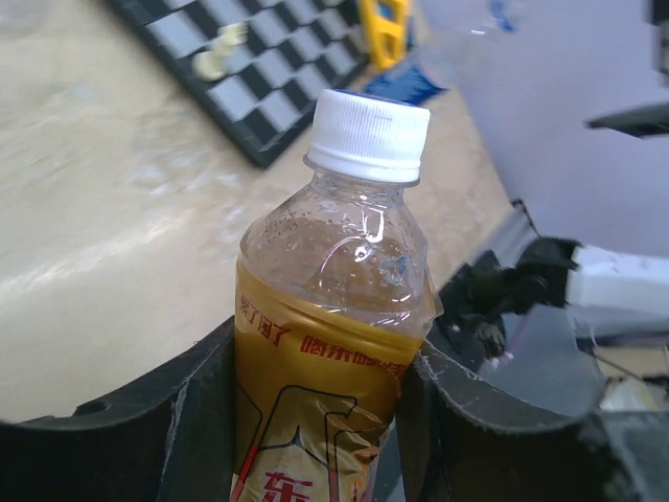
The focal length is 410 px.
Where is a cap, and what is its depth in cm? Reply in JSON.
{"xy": [366, 136], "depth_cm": 9.8}
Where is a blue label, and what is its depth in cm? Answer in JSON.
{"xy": [402, 83], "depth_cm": 40.7}
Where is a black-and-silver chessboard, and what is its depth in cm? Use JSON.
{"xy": [303, 49], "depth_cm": 46.0}
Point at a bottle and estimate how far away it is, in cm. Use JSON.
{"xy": [338, 302], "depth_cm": 9.6}
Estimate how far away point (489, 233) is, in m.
0.690
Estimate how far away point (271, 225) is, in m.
0.108
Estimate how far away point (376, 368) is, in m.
0.098
